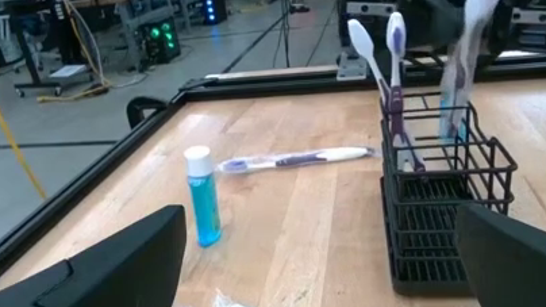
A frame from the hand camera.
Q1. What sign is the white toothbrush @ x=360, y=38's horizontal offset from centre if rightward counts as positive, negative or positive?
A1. Positive

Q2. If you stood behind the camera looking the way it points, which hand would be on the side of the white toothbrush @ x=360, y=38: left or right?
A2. Right

